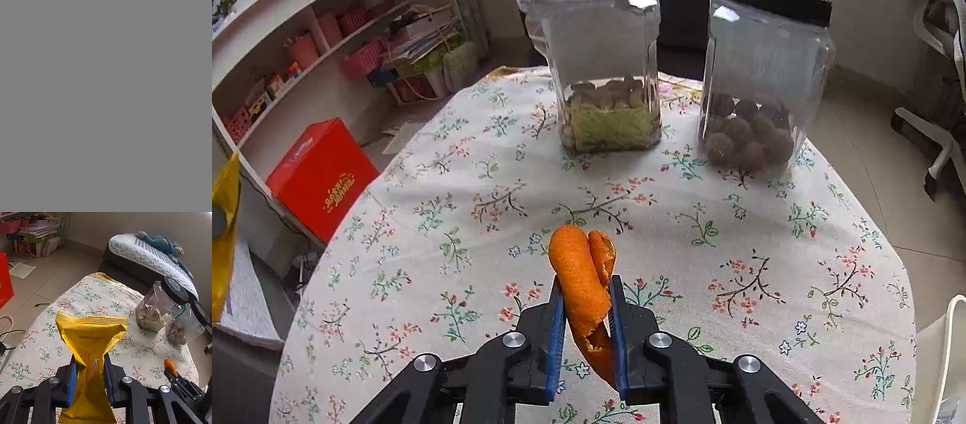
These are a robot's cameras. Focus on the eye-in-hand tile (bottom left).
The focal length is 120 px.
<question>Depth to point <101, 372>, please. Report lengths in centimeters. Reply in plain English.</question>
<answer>It's 10.0 centimetres away.</answer>
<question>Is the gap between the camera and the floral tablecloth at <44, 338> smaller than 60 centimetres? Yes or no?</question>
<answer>yes</answer>
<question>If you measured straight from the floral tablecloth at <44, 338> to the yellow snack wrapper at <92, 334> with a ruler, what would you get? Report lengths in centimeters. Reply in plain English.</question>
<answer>About 20.1 centimetres apart.</answer>
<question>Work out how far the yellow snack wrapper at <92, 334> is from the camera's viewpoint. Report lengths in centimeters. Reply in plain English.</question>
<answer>I'd estimate 11.4 centimetres.</answer>
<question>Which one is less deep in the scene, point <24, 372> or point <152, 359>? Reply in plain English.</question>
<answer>Should be point <24, 372>.</answer>
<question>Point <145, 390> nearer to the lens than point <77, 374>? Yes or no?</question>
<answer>yes</answer>
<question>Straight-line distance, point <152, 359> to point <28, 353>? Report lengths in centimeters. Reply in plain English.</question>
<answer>Around 33.0 centimetres.</answer>
